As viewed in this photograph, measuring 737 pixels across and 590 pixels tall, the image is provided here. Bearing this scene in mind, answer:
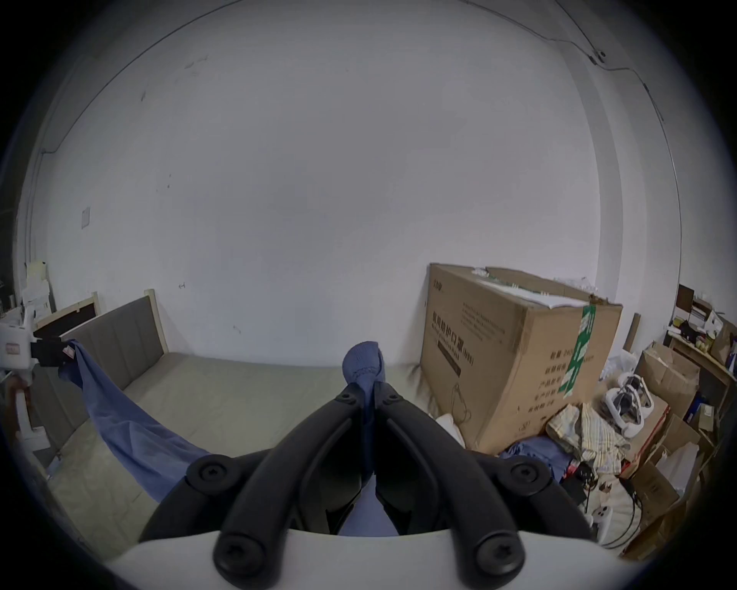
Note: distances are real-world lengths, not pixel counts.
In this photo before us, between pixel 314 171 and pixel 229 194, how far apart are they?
0.413m

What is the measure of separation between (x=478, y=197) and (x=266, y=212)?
37.46 inches

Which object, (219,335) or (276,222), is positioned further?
(219,335)

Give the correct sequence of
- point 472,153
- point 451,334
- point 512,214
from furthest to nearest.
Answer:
point 512,214 → point 472,153 → point 451,334

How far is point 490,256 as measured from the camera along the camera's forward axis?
0.946 m

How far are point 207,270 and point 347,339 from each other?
0.775 m

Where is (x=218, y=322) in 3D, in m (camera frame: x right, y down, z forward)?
(-0.771, 0.138, 0.950)

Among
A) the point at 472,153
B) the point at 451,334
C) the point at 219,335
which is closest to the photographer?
the point at 451,334

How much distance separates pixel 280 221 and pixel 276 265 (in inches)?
7.75

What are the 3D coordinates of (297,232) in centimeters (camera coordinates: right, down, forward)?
(-30.1, -26.7, 87.2)

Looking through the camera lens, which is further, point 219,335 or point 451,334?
point 219,335

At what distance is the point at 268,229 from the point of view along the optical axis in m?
0.859

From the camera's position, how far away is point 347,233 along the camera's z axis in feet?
2.912

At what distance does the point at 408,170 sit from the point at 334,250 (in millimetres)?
471

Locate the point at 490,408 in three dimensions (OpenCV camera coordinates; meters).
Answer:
(0.301, 0.278, 0.438)

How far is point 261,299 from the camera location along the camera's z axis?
93.5 cm

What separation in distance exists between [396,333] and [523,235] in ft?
2.734

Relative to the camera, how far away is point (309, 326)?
982 millimetres

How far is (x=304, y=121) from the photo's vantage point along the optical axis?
73.7cm

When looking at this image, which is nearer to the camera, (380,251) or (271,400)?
(271,400)

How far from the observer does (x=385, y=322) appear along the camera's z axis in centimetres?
100.2

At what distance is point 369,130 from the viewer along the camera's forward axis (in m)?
0.768

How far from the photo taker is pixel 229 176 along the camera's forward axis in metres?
0.776
